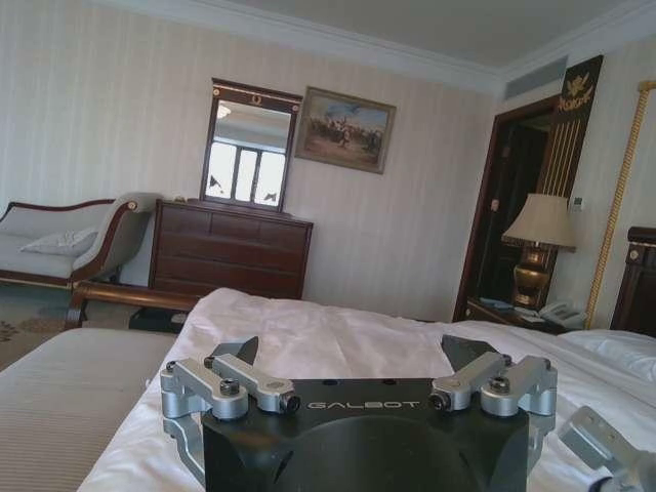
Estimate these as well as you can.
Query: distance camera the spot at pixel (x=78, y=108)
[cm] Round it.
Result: Approximately 319 centimetres.
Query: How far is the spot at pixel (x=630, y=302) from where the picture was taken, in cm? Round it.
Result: Estimated at 207 centimetres.
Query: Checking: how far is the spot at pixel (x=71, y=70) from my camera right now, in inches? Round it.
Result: Estimated at 124 inches.
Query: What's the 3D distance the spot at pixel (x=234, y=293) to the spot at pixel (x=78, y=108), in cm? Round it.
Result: It's about 263 centimetres.
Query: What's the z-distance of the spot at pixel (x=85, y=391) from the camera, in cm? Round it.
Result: Maybe 108 centimetres.
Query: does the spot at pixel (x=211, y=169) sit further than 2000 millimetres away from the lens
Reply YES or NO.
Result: YES
